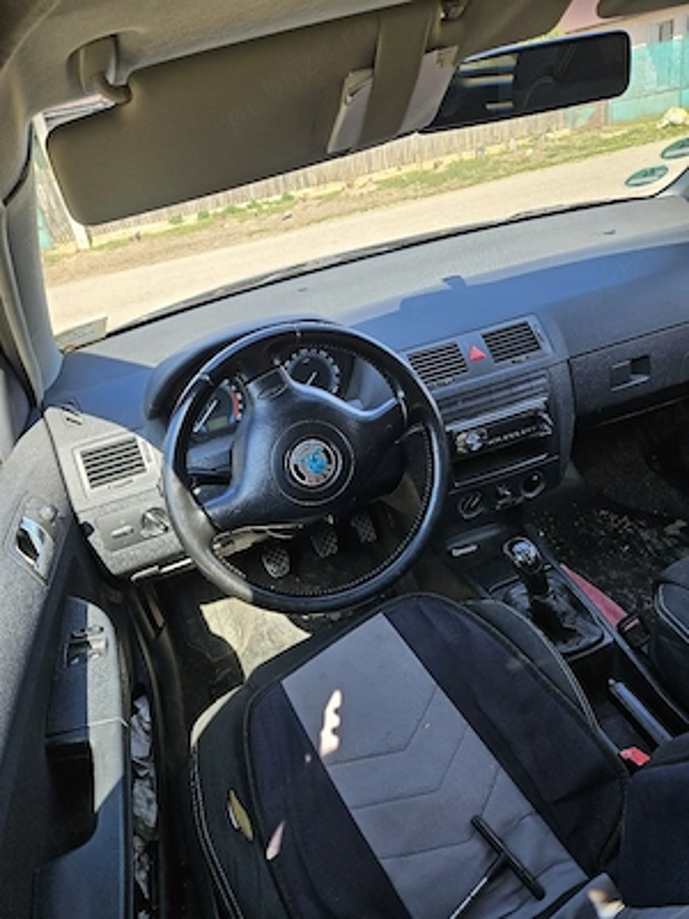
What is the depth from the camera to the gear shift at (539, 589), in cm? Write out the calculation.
Edge pixels: (509, 540), (567, 640)
Real size parallel to the image plane ≈ 17.8 cm
Apparent size = √((567 − 509)² + (640 − 540)²) = 116 px
Focal length ≈ 610 px
Distance = focal length × real size / apparent size = 610 × 17.8 / 116 = 93.6 cm
